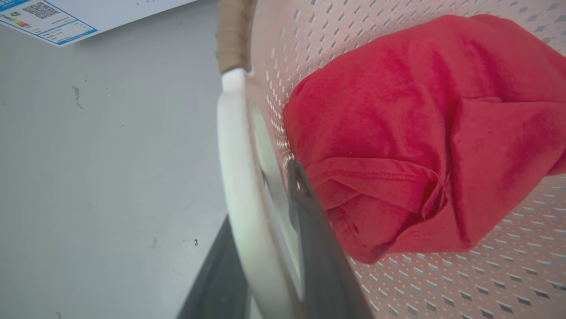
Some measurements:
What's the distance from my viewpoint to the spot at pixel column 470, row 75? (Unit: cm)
18.9 centimeters or so.
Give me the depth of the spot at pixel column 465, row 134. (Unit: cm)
Somewhere near 17.7 centimeters.
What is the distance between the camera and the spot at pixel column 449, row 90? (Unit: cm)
That's 19.1 centimeters.
